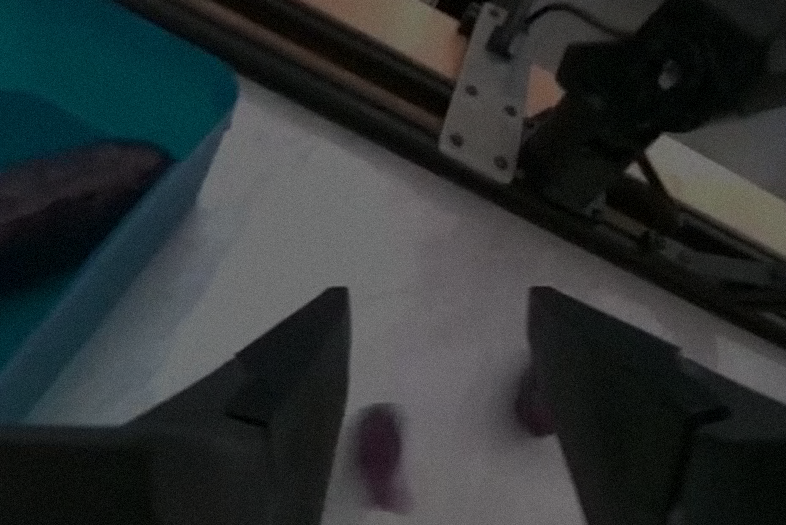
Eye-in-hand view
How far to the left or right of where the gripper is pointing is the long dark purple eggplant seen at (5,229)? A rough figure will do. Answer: The side-to-side move that centers the gripper on the long dark purple eggplant seen at (5,229) is 141 mm left.
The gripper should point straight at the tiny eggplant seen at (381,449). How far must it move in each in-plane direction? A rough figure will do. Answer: To line the gripper up with the tiny eggplant seen at (381,449), it should move 14 mm left and 104 mm down.
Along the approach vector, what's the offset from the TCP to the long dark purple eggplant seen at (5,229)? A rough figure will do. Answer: To be level with the long dark purple eggplant seen at (5,229), the gripper must still advance 76 mm.
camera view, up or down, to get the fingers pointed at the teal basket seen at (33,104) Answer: Going by the hand-eye camera, the hand must shift toward the teal basket seen at (33,104) up.
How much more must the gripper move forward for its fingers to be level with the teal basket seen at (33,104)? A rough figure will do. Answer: Counting only the direction the gripper points, the teal basket seen at (33,104) is ahead of the jaw tips by 157 mm.
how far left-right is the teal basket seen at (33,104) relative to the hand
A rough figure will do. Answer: Measured left/right from the fingertips, the teal basket seen at (33,104) sits 175 mm left.
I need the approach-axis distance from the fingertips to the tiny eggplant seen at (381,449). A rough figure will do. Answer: Along the tool axis, the tiny eggplant seen at (381,449) sits beyond the tool tip by 80 mm.
